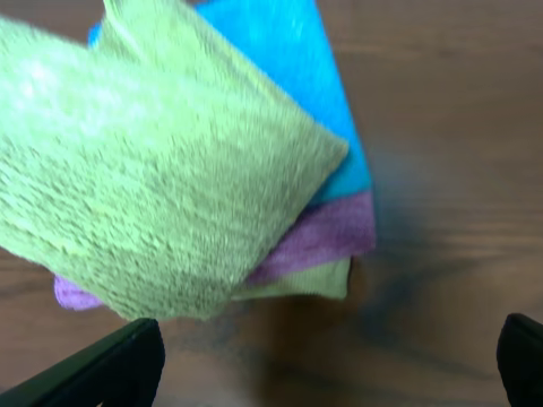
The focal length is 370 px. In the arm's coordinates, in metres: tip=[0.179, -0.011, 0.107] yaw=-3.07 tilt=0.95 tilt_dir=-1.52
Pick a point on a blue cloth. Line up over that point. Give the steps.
Blue cloth: pixel (272, 28)
Where the gripper would land: (317, 368)
Error right in the picture ~ -0.028 m
Error up in the picture ~ 0.167 m
Picture right, in the arm's axes = (cos(yaw), sin(yaw)) = (cos(-3.07), sin(-3.07)) = (-0.997, -0.072)
Picture up, in the arm's axes = (-sin(yaw), cos(yaw)) = (0.072, -0.997)
Move = error right * picture right + error up * picture up = -0.028 * (-0.997, -0.072) + 0.167 * (0.072, -0.997) = (0.040, -0.164) m
Target = tip + move = (0.179, -0.011) + (0.040, -0.164) = (0.219, -0.175) m
Length of the move = sqrt(0.040**2 + (-0.164)**2) = 0.169 m
Lined up already (within 0.02 m)? 0.169 >= 0.02, so no
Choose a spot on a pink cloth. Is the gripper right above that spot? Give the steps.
Pink cloth: pixel (329, 235)
Where the gripper would land: (317, 368)
Error right in the picture ~ 0.005 m
Error up in the picture ~ 0.060 m
Picture right, in the arm's axes = (cos(yaw), sin(yaw)) = (cos(-3.07), sin(-3.07)) = (-0.997, -0.072)
Picture up, in the arm's axes = (-sin(yaw), cos(yaw)) = (0.072, -0.997)
Move = error right * picture right + error up * picture up = 0.005 * (-0.997, -0.072) + 0.060 * (0.072, -0.997) = (-0.001, -0.060) m
Target = tip + move = (0.179, -0.011) + (-0.001, -0.060) = (0.178, -0.071) m
Length of the move = sqrt((-0.001)**2 + (-0.060)**2) = 0.060 m
Lined up (within 0.02 m)? 0.060 >= 0.02, so no
